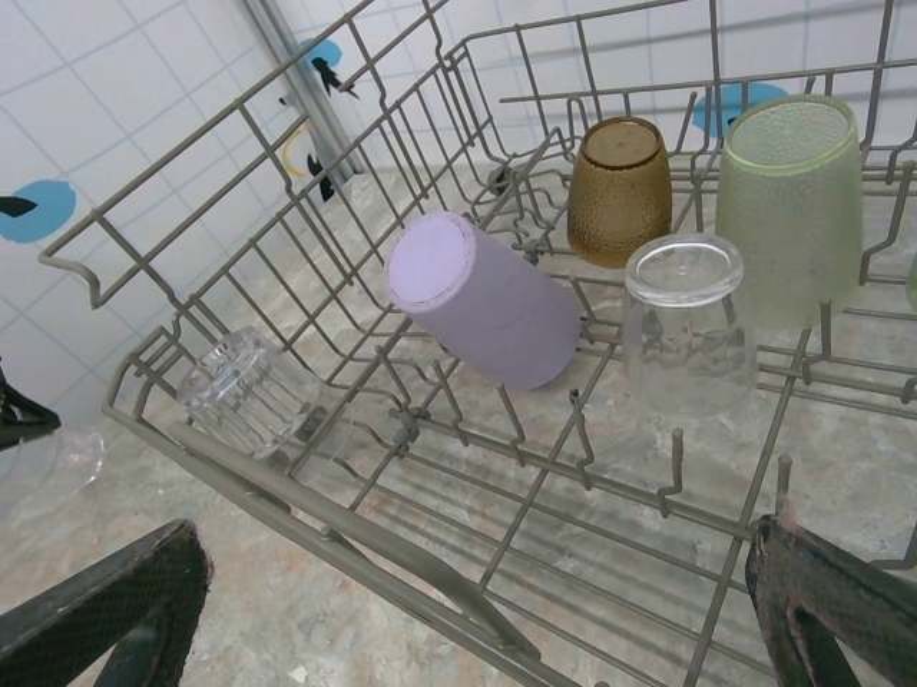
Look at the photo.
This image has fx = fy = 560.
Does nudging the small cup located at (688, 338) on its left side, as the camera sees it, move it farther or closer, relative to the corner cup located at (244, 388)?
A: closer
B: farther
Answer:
B: farther
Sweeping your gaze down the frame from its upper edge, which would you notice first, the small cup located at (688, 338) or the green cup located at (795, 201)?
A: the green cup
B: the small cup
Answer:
A: the green cup
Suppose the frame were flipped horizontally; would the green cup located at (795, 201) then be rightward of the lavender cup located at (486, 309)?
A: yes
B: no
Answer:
B: no
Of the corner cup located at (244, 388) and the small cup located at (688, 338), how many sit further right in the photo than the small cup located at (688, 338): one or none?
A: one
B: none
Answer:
B: none
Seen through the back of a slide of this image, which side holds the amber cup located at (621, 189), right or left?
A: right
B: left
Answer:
B: left
